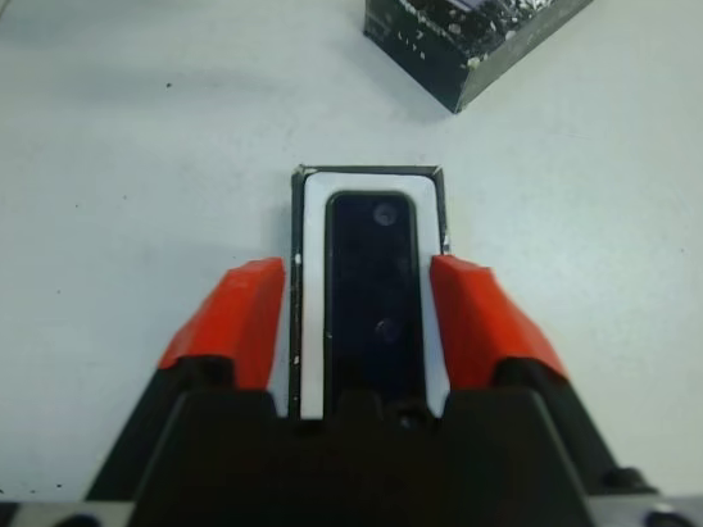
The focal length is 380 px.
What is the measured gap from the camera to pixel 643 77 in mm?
154

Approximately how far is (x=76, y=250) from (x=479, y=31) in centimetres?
15.3

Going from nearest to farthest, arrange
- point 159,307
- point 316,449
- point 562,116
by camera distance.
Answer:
point 316,449 → point 159,307 → point 562,116

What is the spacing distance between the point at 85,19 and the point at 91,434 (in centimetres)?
16.2

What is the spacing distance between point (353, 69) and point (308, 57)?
0.060ft

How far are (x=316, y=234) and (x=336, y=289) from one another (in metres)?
0.02

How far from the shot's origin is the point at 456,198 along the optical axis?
0.457ft

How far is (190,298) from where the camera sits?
0.13 metres

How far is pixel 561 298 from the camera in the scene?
128mm

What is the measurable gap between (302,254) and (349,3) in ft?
0.38

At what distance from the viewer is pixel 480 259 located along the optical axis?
0.13 m

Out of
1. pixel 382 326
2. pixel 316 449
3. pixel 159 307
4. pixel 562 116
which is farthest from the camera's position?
pixel 562 116

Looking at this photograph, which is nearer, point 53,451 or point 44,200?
point 53,451

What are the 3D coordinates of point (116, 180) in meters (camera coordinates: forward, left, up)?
(0.143, 0.085, 0.030)

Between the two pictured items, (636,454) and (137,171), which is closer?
(636,454)

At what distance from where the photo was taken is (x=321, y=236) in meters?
0.11

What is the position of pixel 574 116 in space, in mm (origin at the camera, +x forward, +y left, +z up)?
(149, -84, 55)

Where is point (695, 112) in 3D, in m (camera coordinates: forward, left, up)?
(0.149, -0.133, 0.058)

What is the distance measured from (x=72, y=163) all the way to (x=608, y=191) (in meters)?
0.20

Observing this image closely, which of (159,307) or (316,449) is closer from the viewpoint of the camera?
(316,449)

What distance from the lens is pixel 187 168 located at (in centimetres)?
14.4

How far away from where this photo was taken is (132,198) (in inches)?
5.53

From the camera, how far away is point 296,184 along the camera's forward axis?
11.9 cm
